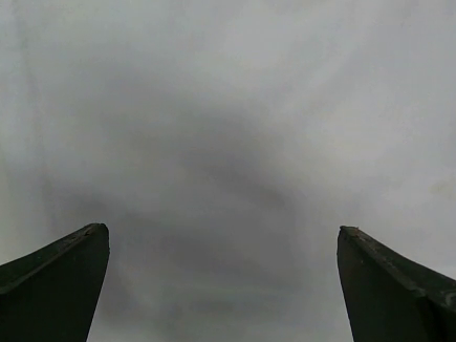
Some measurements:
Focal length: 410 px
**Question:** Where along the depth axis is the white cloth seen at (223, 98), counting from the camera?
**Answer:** 18.8 cm.

